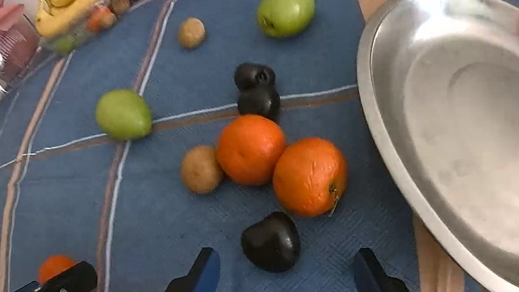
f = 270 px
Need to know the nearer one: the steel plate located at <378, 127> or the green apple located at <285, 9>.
The steel plate sits closer.
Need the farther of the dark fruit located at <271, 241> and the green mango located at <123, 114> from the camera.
The more distant is the green mango.
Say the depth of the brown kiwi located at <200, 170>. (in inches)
The depth is 5.4 in.
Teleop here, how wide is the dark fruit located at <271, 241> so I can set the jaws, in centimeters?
I'd estimate 2.6 cm.
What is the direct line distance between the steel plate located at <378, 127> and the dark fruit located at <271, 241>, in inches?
It's about 2.7 in.
